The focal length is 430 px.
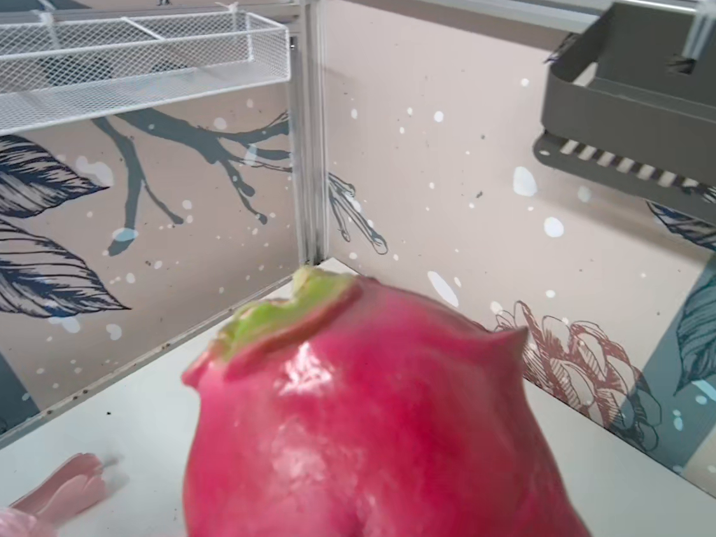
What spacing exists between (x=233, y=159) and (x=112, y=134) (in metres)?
0.161

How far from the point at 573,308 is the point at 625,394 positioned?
0.119 meters

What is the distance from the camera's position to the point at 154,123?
55.8cm

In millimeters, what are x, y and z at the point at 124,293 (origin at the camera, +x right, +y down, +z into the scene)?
(-317, 35, 610)

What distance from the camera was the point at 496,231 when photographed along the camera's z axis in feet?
1.824

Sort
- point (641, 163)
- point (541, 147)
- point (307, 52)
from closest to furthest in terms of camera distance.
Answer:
point (641, 163)
point (541, 147)
point (307, 52)

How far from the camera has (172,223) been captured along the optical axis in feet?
2.047

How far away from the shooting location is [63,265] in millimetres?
543

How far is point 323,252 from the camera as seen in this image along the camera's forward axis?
825 mm

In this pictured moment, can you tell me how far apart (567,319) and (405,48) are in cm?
38.0

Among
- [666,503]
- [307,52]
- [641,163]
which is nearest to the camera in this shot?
[641,163]

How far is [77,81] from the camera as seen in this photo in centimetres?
44.8

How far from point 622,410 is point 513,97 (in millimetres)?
384

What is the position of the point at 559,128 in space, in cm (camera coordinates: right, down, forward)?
(14.2, -9.1, 29.6)

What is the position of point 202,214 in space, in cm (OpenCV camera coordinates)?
(-22.5, -7.1, 65.2)

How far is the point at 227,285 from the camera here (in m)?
0.735

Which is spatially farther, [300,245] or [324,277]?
[300,245]

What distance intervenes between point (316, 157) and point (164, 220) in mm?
253

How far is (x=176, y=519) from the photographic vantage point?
1.427 feet

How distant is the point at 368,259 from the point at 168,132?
346 mm

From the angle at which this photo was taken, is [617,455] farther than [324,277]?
Yes

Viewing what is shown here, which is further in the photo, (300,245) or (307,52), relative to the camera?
(300,245)

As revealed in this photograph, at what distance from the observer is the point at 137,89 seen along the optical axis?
454 mm
